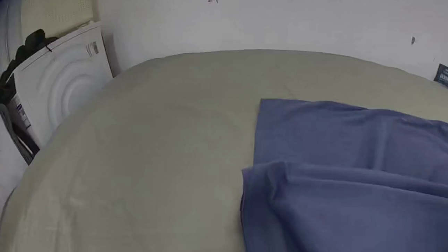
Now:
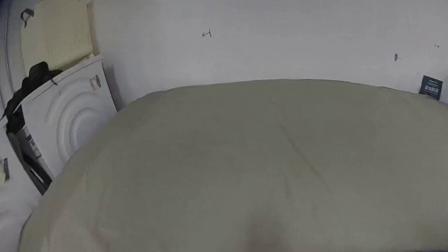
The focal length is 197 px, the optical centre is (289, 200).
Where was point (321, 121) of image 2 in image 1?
[330, 90]
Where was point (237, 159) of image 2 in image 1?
[230, 120]
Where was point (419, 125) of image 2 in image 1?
[435, 109]
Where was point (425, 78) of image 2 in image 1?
[441, 66]
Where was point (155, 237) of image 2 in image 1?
[123, 206]
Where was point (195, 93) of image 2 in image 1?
[194, 59]
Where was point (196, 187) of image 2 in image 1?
[178, 149]
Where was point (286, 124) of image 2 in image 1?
[290, 89]
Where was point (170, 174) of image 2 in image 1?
[152, 135]
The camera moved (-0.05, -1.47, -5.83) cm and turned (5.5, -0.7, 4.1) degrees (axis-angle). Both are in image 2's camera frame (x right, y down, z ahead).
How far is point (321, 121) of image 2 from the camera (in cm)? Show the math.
In image 1: (330, 90)
Lens distortion: too large to triangulate
Depth ≈ 47.7 cm
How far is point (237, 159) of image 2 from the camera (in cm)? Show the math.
In image 1: (230, 120)
Lens distortion: too large to triangulate
Depth ≈ 35.5 cm
